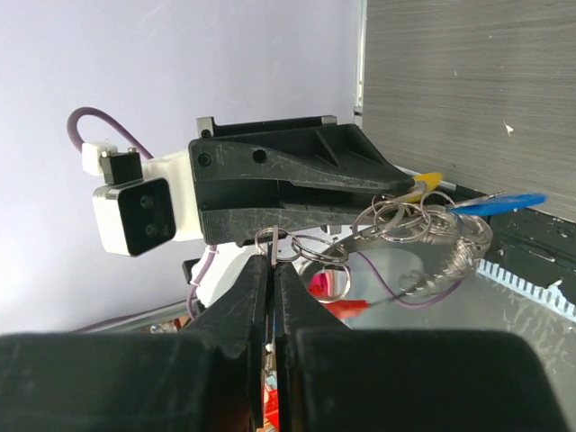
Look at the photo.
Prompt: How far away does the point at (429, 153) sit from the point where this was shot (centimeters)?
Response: 67.0 centimeters.

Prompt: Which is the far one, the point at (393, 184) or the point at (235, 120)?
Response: The point at (235, 120).

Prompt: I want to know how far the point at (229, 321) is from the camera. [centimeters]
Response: 8.4 centimeters.

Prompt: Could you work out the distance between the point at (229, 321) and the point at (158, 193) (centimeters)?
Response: 17.5 centimeters.

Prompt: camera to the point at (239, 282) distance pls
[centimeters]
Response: 11.5 centimeters.

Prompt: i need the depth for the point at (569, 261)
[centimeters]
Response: 50.0 centimeters.

